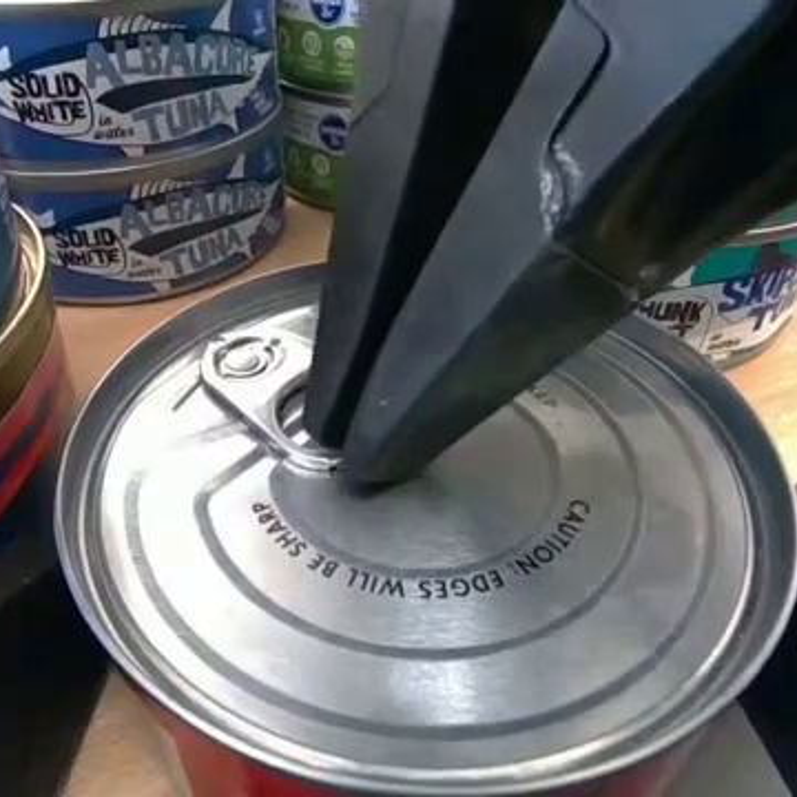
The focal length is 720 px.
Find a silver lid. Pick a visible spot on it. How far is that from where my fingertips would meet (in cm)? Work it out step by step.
Where the fingertips would meet: pixel (409, 530), depth ≈ 11.0 cm
Silver lid: pixel (472, 632), depth ≈ 7.0 cm
Forward = object depth - fingertip depth = 7.0 - 11.0 = -4.0 cm
Right of the fingertips ≈ 0.3 cm
Down from the fingertips ≈ 0.3 cm
Straight-line distance = √(forward² + right² + down²) = √((-4.0)² + 0.3² + 0.3²) = 4.0 cm
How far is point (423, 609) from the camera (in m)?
0.07
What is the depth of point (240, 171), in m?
0.16
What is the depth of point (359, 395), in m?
0.08
